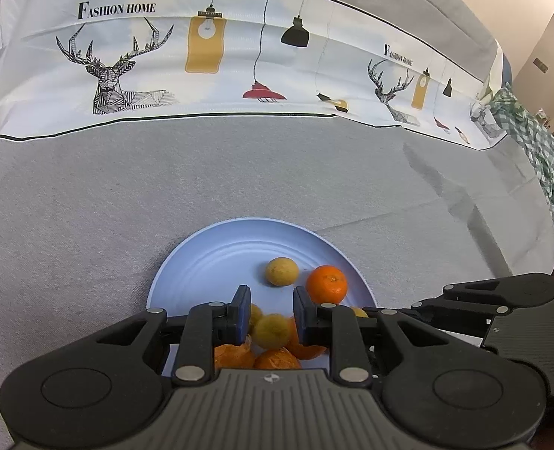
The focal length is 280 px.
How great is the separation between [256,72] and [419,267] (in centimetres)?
42.0

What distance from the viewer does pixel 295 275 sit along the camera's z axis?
0.793 ft

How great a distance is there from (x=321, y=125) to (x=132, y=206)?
1.062 ft

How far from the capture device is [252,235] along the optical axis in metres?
0.258

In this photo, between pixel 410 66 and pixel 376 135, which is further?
pixel 410 66

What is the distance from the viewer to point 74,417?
0.036 meters

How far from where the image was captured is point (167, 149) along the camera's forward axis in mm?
303

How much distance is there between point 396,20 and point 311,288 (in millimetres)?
641

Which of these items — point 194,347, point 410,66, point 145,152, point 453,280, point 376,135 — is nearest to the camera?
point 194,347

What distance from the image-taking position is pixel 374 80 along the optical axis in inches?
22.92

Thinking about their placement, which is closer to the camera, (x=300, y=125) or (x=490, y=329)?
(x=490, y=329)

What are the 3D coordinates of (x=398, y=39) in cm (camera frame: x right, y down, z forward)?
(29.5, -44.9, 52.0)

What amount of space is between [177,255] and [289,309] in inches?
4.21

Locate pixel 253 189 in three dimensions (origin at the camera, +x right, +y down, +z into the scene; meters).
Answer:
(-0.027, -0.040, 0.311)

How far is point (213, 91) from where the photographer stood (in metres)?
0.403

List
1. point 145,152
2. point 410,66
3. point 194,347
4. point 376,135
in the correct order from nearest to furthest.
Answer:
1. point 194,347
2. point 145,152
3. point 376,135
4. point 410,66

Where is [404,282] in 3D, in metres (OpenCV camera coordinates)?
(0.152, 0.069, 0.304)

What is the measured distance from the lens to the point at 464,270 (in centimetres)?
35.7

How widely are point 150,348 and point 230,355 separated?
112 millimetres

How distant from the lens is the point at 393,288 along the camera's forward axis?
0.293m

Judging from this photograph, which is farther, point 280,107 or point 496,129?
point 496,129

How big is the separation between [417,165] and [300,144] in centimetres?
24.0

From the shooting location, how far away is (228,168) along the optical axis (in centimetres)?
31.7
